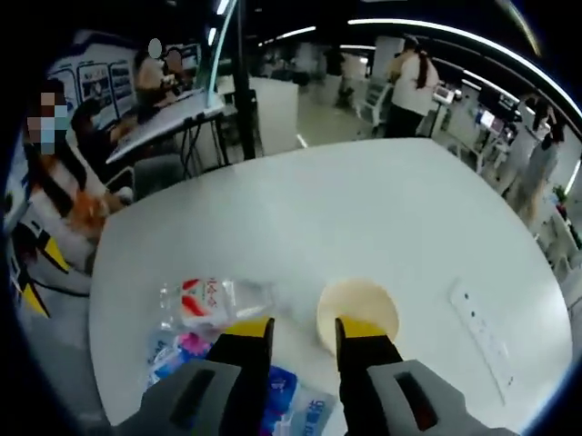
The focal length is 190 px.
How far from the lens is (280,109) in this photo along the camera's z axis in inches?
57.88

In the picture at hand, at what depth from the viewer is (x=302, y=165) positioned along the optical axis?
41.0 cm

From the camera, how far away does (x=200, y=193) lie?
13.60 inches

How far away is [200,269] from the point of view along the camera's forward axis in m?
0.24

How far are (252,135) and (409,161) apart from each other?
455 millimetres

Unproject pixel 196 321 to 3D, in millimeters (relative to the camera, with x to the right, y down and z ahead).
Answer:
(-99, 92, 150)

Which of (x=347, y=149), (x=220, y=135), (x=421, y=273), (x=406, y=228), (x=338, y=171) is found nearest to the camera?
(x=421, y=273)

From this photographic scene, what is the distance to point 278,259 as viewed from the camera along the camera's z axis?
25.6cm

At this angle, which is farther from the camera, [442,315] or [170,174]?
[170,174]

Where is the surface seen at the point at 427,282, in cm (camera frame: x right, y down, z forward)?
(18.9, 8.2, 22.9)

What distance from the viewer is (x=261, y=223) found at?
0.29m

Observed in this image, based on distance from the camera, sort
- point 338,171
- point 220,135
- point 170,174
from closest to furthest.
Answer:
point 338,171, point 170,174, point 220,135

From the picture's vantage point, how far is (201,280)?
0.17 m

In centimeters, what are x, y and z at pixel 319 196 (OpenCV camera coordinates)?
(3.6, -5.3, 34.1)

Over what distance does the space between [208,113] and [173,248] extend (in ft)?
0.78

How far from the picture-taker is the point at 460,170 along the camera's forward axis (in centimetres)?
48.9

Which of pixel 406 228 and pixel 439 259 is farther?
pixel 406 228

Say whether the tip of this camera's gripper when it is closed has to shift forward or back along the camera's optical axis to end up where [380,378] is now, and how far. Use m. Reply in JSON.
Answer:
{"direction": "back", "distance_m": 0.079}

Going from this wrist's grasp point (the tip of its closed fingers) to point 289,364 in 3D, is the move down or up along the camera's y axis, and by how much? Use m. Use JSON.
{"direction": "down", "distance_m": 0.092}

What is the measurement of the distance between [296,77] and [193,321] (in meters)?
4.36

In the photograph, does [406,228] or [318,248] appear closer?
[318,248]

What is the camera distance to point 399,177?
402mm

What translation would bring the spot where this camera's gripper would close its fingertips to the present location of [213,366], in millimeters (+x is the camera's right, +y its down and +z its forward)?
(-43, -5, -77)

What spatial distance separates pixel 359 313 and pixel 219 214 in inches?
10.45

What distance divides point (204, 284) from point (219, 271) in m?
0.07

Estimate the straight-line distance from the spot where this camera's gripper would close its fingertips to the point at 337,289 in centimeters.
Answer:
2.8

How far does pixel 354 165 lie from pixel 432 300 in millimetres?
329
